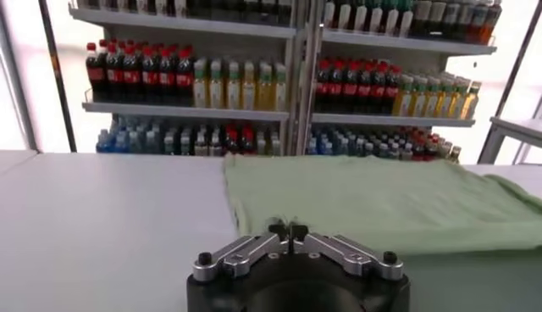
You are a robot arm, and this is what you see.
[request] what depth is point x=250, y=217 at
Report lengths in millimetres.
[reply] 407
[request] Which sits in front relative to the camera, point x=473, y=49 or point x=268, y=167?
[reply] point x=268, y=167
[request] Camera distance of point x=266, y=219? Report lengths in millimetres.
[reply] 407
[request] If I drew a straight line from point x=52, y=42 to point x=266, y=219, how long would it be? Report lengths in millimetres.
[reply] 1107
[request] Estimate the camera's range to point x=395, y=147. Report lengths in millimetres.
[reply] 1425
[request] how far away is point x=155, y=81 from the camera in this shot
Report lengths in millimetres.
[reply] 1181
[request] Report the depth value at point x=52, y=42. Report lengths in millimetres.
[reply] 1001
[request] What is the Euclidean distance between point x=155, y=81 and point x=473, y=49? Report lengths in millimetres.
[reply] 1462
